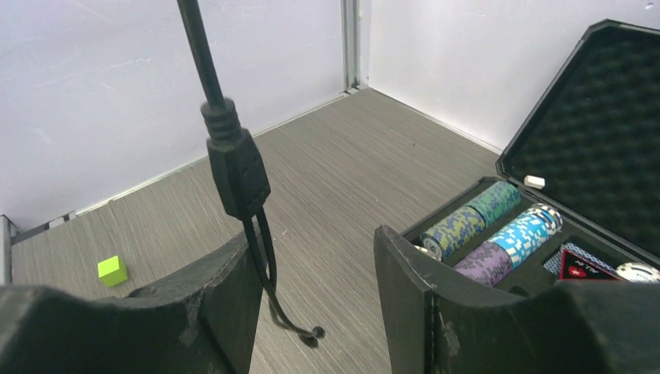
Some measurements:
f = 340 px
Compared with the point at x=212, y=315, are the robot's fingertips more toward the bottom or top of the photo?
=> The robot's fingertips are nearer the top of the photo than the point at x=212, y=315.
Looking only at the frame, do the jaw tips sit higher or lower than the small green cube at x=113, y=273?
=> In the frame, the jaw tips appear higher than the small green cube at x=113, y=273.
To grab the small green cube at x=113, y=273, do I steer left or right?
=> Confirmed: left.
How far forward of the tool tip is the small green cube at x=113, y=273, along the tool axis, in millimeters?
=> Around 111 mm to go.
